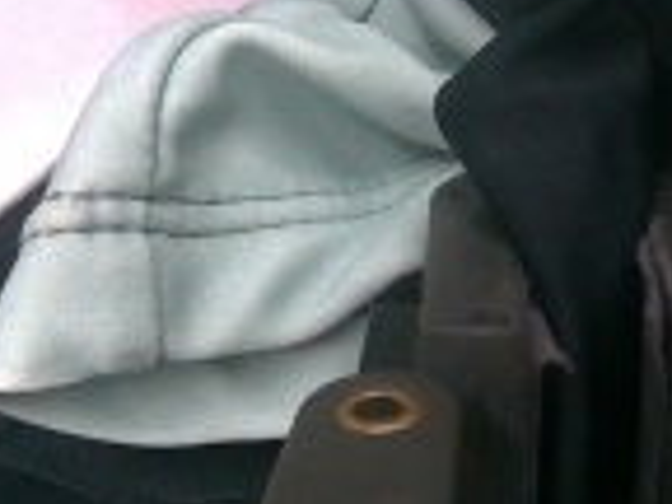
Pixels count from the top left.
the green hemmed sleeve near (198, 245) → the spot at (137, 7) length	10.2cm.
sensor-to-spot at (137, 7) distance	20.5cm.
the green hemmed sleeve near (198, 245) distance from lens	11.8cm.
